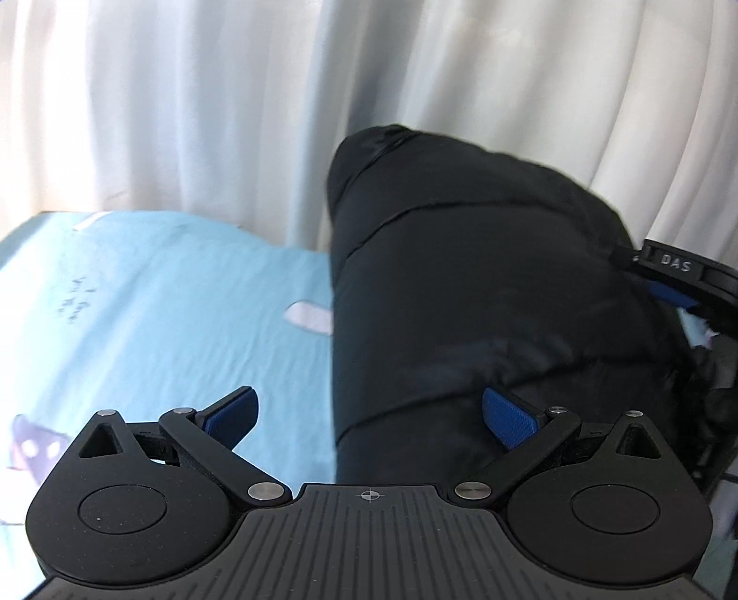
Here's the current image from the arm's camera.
The depth of the spot at pixel (183, 339) is twenty-six centimetres.
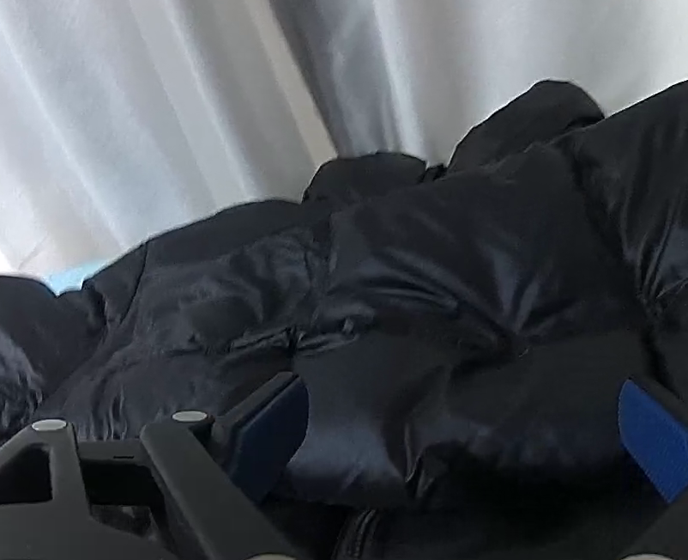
The depth of the spot at pixel (76, 203) is sixty-three centimetres.
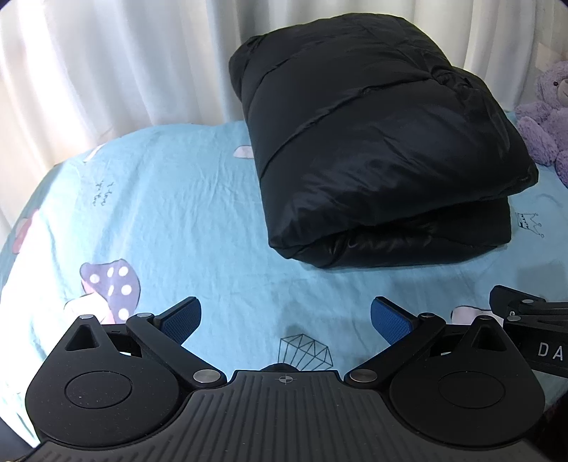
The depth of the spot at pixel (117, 208) is thirty-four centimetres.
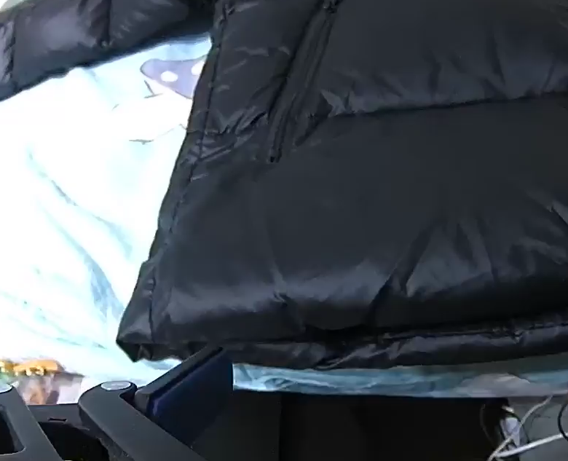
The depth of the spot at pixel (30, 384) is thirty-three centimetres.
